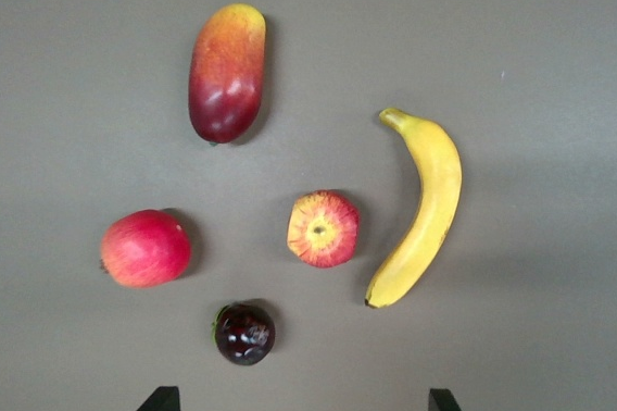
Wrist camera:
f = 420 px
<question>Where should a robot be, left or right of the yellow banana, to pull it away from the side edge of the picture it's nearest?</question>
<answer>Left.</answer>
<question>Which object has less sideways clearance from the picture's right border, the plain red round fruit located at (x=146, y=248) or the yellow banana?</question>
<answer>The yellow banana.</answer>
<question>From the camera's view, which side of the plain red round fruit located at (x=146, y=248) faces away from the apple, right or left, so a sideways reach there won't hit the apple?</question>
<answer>Left.</answer>
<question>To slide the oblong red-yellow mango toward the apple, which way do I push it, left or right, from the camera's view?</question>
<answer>Right.</answer>
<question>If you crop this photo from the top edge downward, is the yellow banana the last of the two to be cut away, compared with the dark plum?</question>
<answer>No.</answer>
